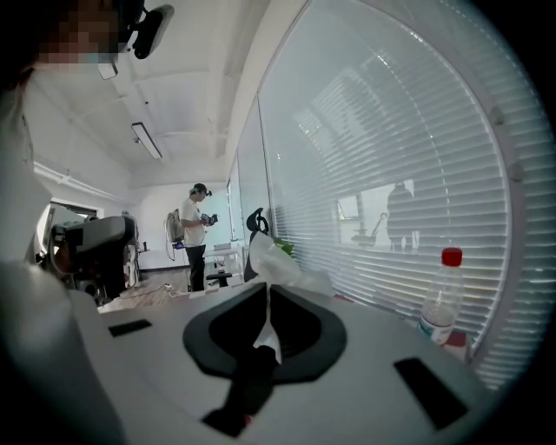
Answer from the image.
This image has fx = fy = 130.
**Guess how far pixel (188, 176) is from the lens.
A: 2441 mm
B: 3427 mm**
B

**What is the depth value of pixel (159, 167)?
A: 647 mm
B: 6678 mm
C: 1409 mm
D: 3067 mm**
D

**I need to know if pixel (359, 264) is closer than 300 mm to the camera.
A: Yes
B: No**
B

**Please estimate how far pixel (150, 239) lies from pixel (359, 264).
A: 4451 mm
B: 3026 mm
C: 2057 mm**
A

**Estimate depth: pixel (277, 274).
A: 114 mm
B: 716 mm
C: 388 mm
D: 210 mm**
A

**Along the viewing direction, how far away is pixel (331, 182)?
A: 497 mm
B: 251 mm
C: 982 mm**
A

